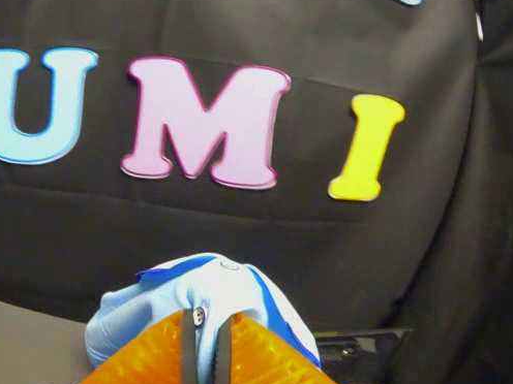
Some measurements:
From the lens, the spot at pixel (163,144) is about 29 inches away.
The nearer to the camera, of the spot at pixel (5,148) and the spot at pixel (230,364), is the spot at pixel (230,364).
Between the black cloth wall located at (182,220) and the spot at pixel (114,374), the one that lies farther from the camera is the black cloth wall located at (182,220).
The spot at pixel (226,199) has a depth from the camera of 31 inches.
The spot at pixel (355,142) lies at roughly 32 inches from the camera.
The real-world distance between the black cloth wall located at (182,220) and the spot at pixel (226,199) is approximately 5 inches.
